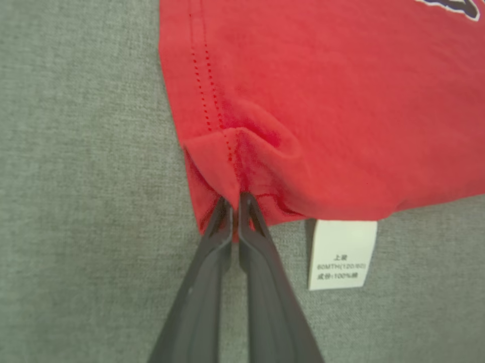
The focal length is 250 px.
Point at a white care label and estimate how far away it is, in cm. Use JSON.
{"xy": [342, 254], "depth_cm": 9.9}
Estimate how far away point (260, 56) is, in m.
0.105
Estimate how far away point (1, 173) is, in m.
0.078
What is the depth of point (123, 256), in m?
0.083
